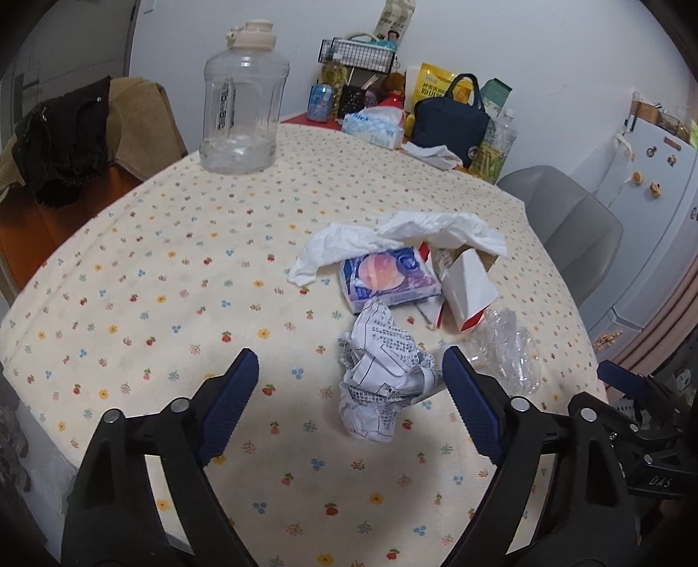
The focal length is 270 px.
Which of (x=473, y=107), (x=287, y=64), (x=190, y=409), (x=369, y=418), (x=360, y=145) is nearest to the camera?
(x=190, y=409)

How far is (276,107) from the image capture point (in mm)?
313

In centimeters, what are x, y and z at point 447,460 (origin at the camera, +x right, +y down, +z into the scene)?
(6.3, 11.5, 13.3)

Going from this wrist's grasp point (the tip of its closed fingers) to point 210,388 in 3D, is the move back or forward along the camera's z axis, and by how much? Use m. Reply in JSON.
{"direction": "back", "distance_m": 0.054}

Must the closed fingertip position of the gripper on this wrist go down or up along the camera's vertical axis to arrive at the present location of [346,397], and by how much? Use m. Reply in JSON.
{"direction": "down", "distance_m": 0.027}

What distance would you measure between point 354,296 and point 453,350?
105 millimetres

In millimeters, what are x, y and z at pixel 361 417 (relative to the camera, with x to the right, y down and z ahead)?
(7, 71, 125)

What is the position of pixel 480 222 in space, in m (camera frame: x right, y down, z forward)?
(0.139, -0.060, 0.254)

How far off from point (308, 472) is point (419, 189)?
43.8 centimetres

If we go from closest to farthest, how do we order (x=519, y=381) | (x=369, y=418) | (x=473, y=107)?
(x=369, y=418) → (x=519, y=381) → (x=473, y=107)

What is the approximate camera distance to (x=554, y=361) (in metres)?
0.21

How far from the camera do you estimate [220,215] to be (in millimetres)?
256

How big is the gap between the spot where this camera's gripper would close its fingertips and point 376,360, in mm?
19

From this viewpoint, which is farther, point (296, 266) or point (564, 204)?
point (564, 204)

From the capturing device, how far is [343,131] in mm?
583

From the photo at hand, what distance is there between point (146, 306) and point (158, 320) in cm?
1.9

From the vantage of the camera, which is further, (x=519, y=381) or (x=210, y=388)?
(x=519, y=381)

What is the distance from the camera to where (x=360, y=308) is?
20.0cm

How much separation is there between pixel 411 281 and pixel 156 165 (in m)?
0.51

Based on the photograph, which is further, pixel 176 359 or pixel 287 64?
pixel 287 64

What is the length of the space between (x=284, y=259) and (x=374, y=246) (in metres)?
0.08

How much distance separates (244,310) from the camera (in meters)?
0.18

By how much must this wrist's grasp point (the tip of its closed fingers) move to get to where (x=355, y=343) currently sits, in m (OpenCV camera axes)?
(0.004, 0.001, 0.017)

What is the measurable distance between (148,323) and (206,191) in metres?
0.20

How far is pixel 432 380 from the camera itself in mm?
121

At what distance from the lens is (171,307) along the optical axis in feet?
0.54

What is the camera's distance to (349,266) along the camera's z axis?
218mm
